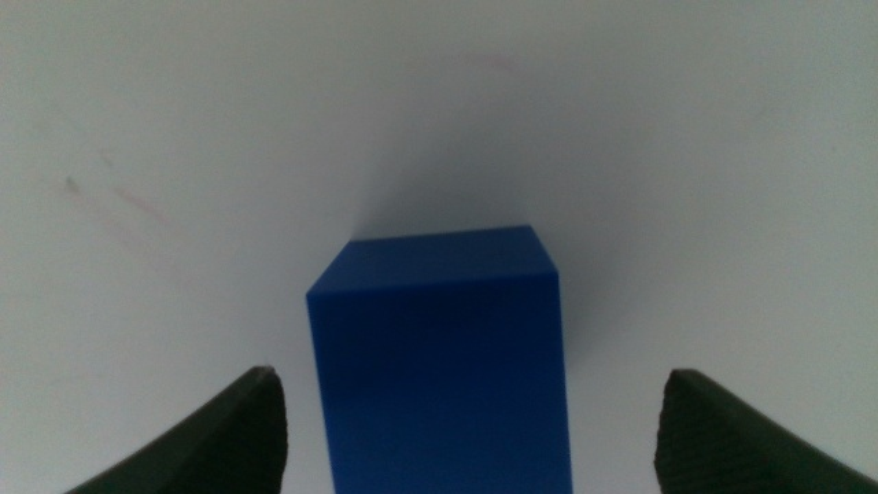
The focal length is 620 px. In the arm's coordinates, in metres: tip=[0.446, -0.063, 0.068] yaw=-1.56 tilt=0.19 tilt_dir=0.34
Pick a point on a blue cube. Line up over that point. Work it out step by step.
Blue cube: pixel (434, 306)
Where the gripper would land: (474, 387)
Error right in the image ≈ -0.009 m
Error up in the image ≈ 0.017 m
Image right, in the arm's axes = (cos(yaw), sin(yaw)) = (cos(-1.56), sin(-1.56)) = (0.011, -1.000)
Image up, in the arm's axes = (-sin(yaw), cos(yaw)) = (1.000, 0.011)
Move = error right × image right + error up × image up = -0.009 × (0.011, -1.000) + 0.017 × (1.000, 0.011) = (0.017, 0.009) m
Target = tip + move = (0.446, -0.063) + (0.017, 0.009) = (0.463, -0.054) m
Distance to move = √(0.017² + 0.009²) = 0.019 m
Lined up already (within 0.02 m)? 0.019 < 0.02, so yes
